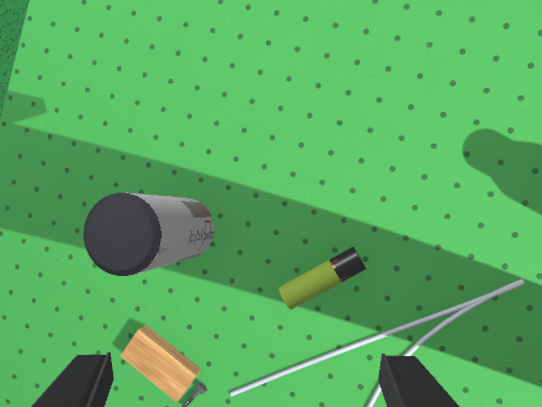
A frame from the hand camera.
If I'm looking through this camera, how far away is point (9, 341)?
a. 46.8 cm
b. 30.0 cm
a
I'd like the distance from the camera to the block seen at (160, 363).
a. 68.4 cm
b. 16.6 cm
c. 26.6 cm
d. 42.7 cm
d
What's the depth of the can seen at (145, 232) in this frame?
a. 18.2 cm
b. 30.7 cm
b
